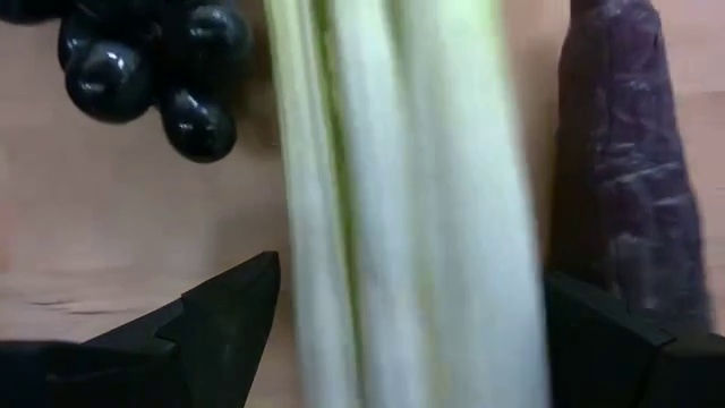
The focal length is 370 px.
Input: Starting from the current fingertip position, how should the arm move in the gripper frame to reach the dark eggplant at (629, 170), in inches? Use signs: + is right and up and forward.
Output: +2.1, +1.3, -0.4
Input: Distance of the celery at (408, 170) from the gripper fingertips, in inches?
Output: 1.4
